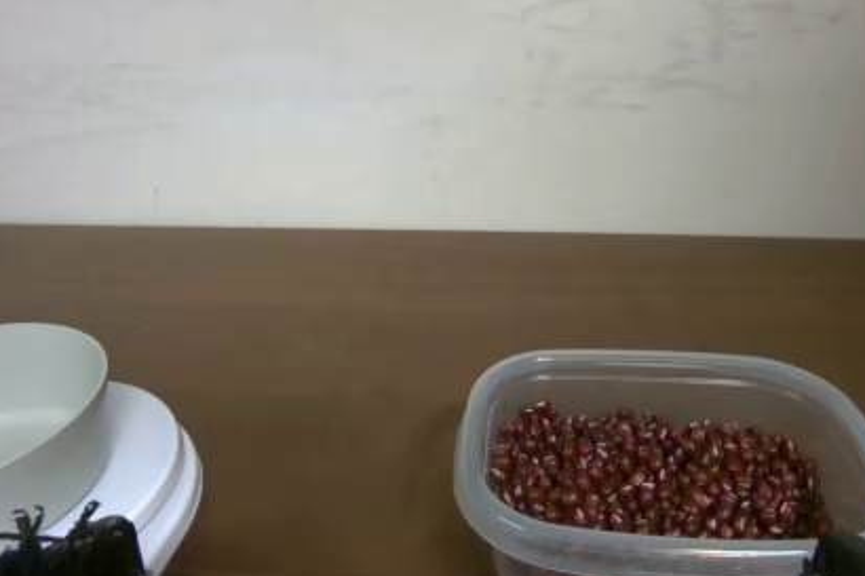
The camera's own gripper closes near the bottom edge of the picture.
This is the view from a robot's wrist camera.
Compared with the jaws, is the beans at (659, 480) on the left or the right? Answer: Right for the beans at (659, 480).
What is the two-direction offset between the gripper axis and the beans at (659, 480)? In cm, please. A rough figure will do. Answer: Shift 7 centimetres to the right and 11 centimetres down.
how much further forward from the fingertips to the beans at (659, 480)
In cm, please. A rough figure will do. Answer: Estimated 15 centimetres.
